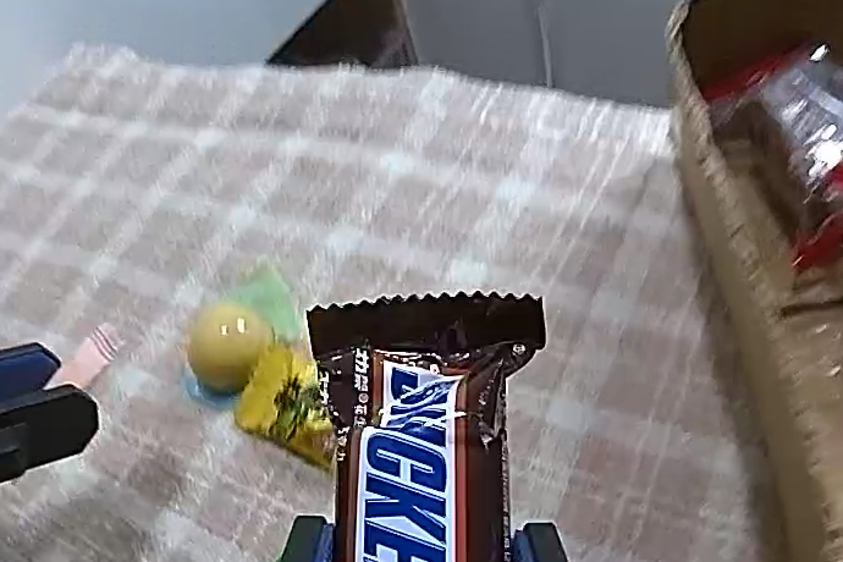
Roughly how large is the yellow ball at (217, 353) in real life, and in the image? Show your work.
Actual size ~ 2.7 cm
Edge pixels: (199, 382), (247, 309)
Apparent size = sqrt((247 - 199)**2 + (382 - 309)**2) = 87 px
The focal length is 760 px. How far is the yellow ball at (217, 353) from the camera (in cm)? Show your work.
Distance from the camera = focal length * actual size / apparent size = 760 * 2.7 / 87 = 23.6 cm
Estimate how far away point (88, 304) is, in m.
0.266
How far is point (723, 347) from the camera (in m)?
0.202
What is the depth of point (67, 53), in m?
0.400
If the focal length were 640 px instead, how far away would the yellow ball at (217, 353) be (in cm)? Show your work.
Distance from the camera = focal length * actual size / apparent size = 640 * 2.7 / 87 = 19.9 cm
